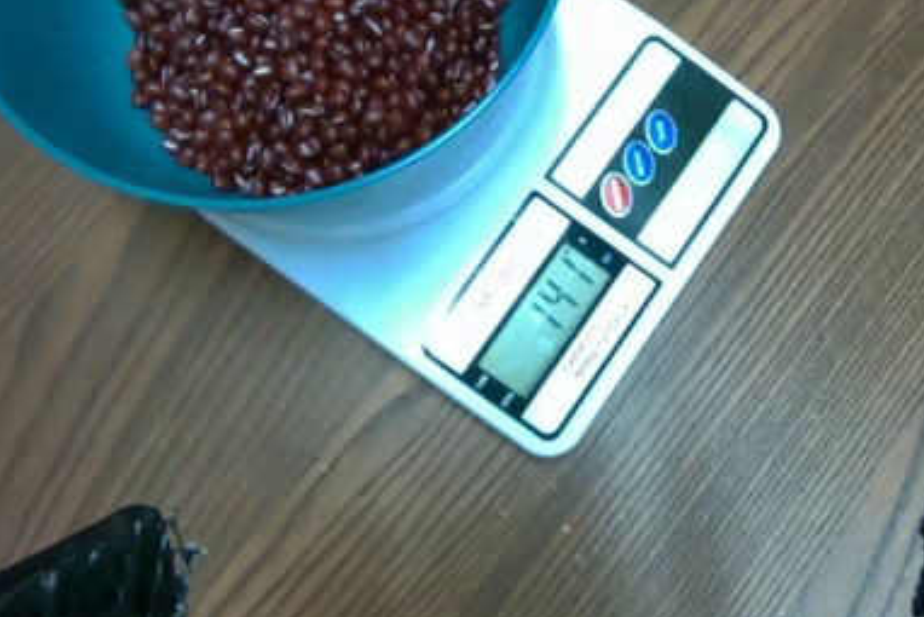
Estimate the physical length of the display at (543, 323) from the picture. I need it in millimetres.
Around 50 mm

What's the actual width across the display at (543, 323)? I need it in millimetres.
Around 21 mm

